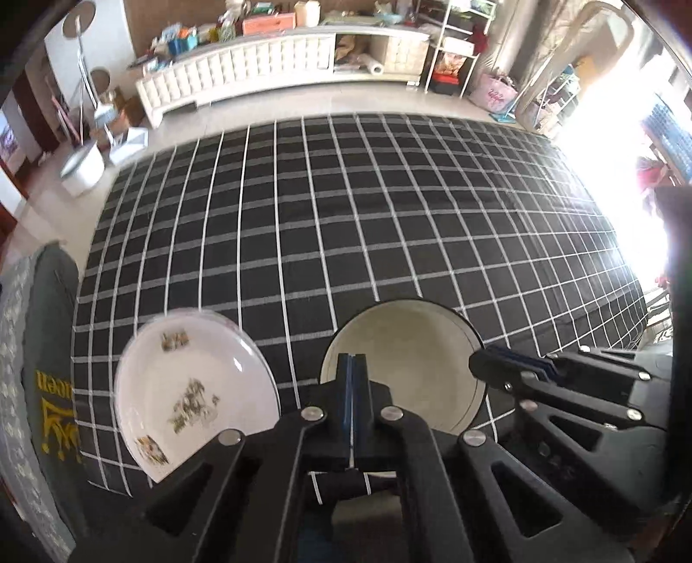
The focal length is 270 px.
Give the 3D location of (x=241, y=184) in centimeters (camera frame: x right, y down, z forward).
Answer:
(-16.0, -15.7, 34.6)

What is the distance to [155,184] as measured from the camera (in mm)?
342

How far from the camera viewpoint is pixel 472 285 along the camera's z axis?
31.2 cm

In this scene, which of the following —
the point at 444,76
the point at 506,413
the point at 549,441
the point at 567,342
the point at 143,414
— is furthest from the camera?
the point at 444,76

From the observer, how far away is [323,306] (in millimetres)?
286

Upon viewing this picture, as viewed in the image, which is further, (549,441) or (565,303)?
(565,303)

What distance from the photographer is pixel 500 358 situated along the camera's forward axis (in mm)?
129

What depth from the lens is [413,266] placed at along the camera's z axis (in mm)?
315

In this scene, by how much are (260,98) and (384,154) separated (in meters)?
1.318

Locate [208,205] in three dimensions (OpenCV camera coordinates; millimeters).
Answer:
(-203, -122, 328)

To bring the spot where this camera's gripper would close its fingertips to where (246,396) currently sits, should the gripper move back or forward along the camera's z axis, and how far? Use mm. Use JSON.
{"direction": "forward", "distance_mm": 89}

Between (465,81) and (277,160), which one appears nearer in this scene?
(277,160)

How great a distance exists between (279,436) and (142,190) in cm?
48.9

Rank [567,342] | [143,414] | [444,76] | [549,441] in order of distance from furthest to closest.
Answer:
[444,76]
[567,342]
[143,414]
[549,441]

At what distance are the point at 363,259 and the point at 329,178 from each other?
143mm

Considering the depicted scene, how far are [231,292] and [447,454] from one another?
10.97 inches

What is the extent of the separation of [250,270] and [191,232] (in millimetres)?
115

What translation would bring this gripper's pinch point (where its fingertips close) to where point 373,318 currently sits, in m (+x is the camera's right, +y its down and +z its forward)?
(0.015, -0.018, 0.033)

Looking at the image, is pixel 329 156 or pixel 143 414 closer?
pixel 143 414

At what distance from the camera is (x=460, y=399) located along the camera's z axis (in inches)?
6.04

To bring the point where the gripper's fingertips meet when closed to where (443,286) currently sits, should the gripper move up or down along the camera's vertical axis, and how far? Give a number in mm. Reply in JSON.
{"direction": "up", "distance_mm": 39}

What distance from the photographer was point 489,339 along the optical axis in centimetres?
28.6

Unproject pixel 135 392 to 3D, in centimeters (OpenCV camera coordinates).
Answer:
(-22.4, 10.6, 19.4)

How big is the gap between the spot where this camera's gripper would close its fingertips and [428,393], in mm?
69

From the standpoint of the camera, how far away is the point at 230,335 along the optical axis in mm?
221

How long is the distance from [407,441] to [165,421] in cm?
25.8

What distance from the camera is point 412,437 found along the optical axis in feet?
0.214
